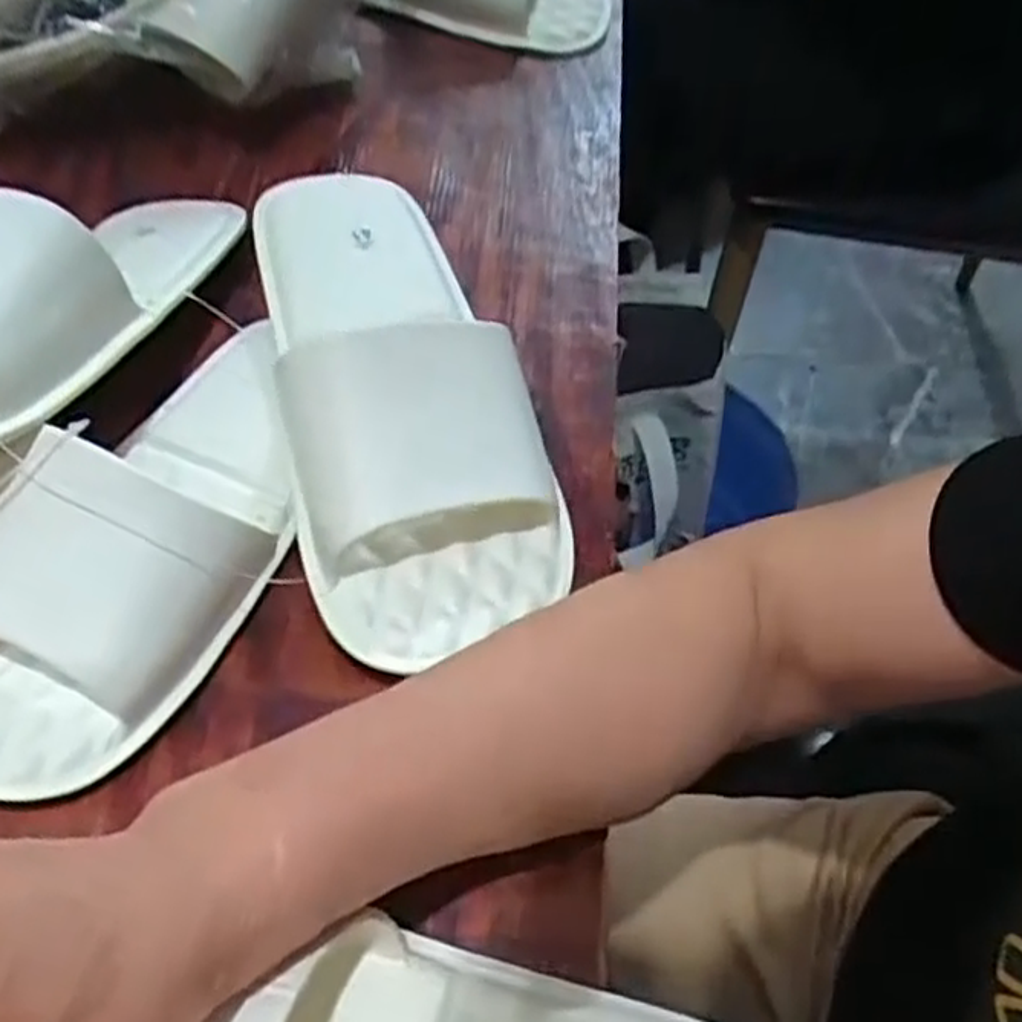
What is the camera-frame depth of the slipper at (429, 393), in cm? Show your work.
Edges: (320, 173), (468, 646)
Real span parallel to the image plane: about 19.8 cm
Apparent span = sqrt((468 - 320)^2 + (646 - 173)^2) = 496 px
Focal length: about 1010 px
Distance = focal length * real span / apparent span = 1010 * 19.8 / 496 = 40.3 cm
